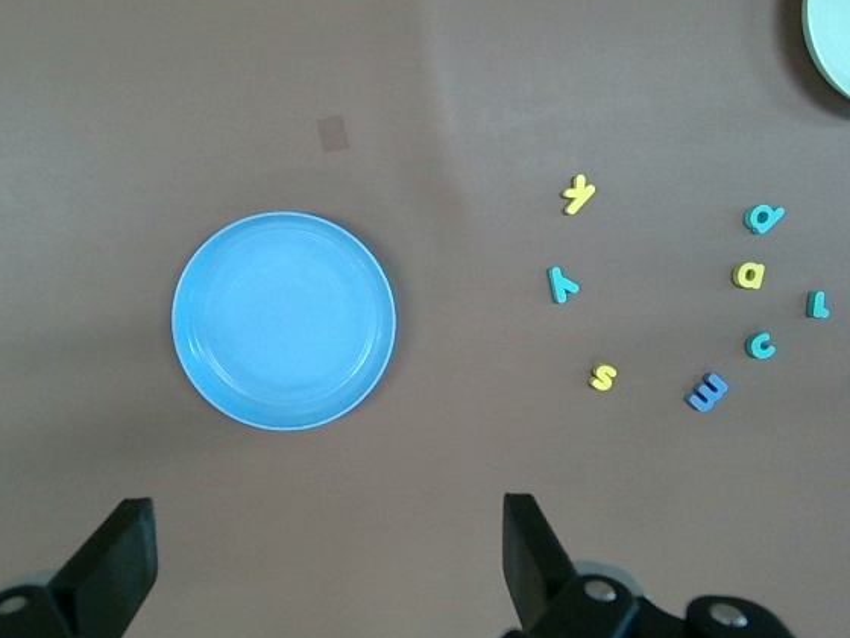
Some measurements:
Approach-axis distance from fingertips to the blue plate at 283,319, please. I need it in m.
0.380m
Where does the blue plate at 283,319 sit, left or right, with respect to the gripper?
left
